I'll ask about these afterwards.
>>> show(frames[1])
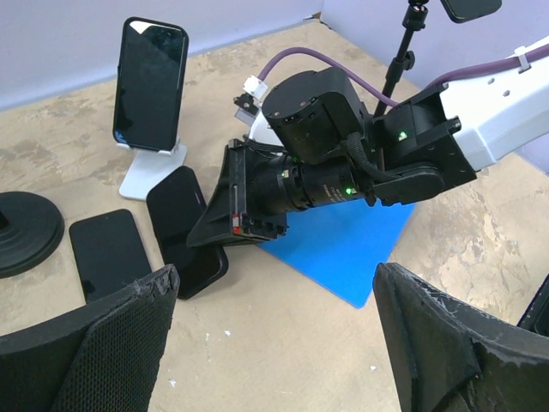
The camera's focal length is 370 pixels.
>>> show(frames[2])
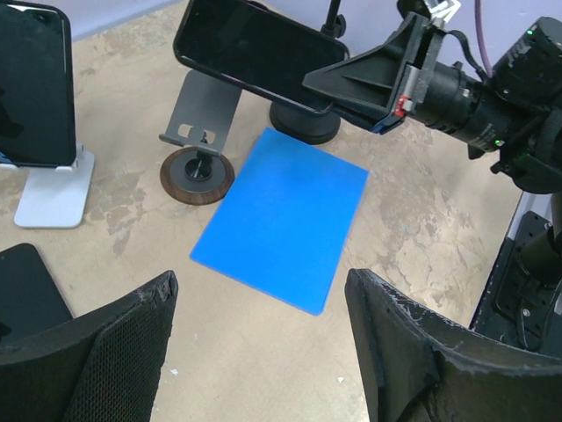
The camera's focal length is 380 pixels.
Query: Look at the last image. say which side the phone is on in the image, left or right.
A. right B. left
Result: B
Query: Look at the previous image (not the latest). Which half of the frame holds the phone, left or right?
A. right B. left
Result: B
